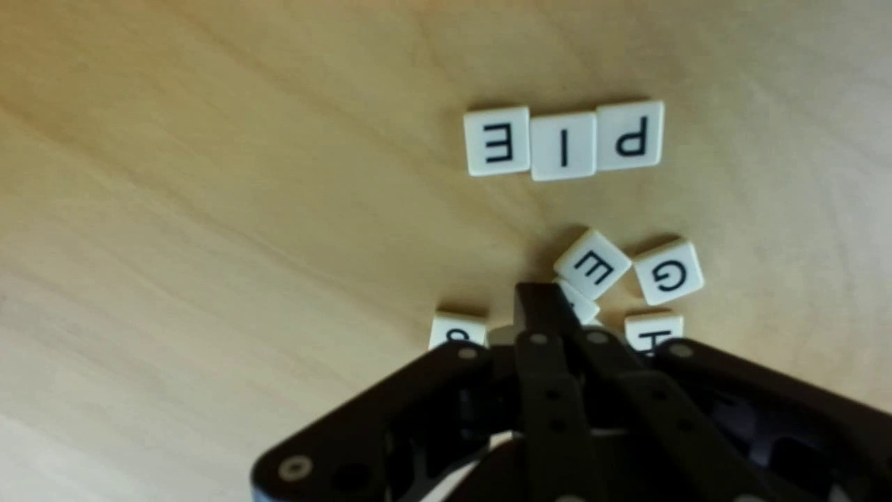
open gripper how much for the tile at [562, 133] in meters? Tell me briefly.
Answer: Just about 0.019 m.
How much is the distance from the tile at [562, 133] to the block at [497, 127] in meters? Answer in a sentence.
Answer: The distance is about 0.019 m.
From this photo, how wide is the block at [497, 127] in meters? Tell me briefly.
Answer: roughly 0.019 m
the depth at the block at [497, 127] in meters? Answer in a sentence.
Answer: It's roughly 0.147 m from the lens.
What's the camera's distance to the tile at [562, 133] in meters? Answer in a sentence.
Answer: It's roughly 0.147 m from the lens.
